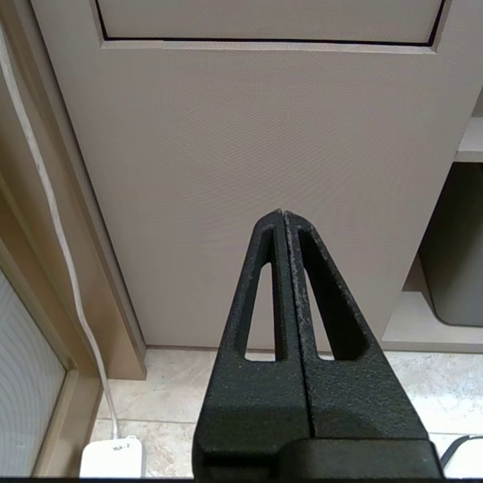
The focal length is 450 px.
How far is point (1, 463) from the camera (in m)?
0.526
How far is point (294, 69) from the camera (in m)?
0.414
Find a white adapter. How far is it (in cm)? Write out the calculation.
Position in the image: (112, 459)
Edges: (81, 457), (143, 457)
Apparent size = 143 − 81 = 62 px
Actual size ≈ 9.7 cm
Distance = focal length × actual size / apparent size = 450 × 9.7 / 62 = 70.4 cm
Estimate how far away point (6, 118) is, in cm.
40.6
